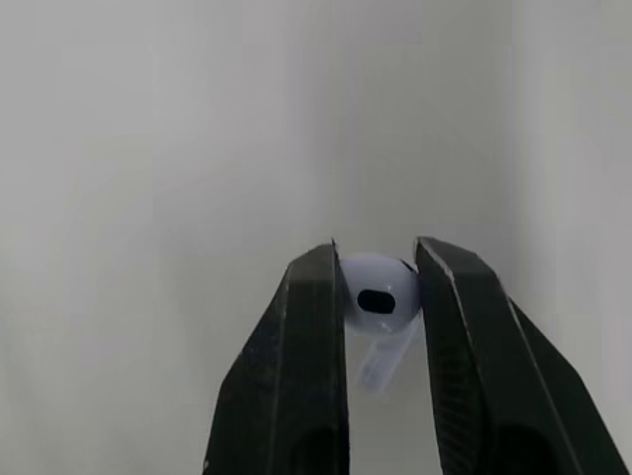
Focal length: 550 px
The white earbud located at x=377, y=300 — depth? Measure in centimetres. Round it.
10 centimetres.
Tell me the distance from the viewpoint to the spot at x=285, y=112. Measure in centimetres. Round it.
12 centimetres.
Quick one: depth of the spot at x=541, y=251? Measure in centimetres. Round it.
12 centimetres.
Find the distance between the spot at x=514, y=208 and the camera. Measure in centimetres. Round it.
12 centimetres.
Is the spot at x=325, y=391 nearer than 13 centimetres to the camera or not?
Yes.
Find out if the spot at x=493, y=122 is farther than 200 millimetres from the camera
No.
